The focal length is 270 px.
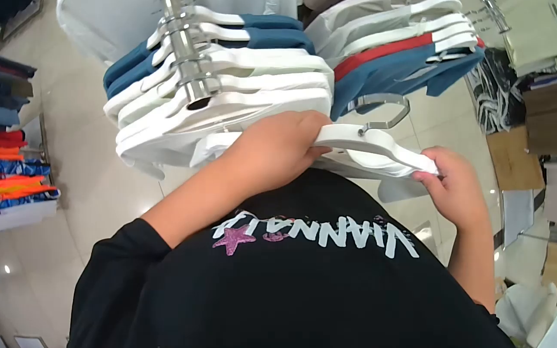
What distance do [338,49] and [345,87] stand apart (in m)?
0.09

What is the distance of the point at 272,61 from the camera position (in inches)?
16.81

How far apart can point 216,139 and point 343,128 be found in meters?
0.23

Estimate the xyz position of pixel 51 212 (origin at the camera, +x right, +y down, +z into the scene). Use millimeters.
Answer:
(-1374, 244, 1170)

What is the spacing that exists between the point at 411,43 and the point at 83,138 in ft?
6.36

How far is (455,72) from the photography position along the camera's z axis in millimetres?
680

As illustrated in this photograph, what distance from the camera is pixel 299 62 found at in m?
0.46

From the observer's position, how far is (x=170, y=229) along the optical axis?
30.7cm

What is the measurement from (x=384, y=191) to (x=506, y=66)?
1.91 metres

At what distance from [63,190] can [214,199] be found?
1910 mm

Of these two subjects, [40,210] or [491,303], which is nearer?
[491,303]

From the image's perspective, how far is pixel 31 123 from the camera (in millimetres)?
1397

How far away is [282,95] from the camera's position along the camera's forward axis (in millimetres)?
452

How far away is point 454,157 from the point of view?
1.042 ft

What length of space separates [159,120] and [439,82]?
87.3 cm

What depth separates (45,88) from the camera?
4.763 ft

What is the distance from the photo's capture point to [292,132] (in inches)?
12.01

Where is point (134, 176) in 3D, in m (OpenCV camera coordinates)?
(-0.902, 0.020, 1.496)

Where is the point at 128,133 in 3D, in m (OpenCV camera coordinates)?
(-0.291, -0.078, 0.454)
